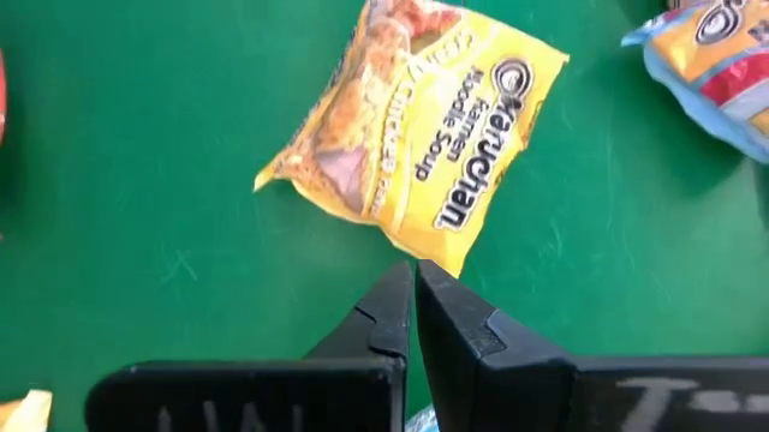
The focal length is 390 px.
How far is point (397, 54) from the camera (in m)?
0.197
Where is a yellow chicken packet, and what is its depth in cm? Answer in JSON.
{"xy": [410, 139], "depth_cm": 19.3}
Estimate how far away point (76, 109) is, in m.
0.241
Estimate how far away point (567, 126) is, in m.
0.236
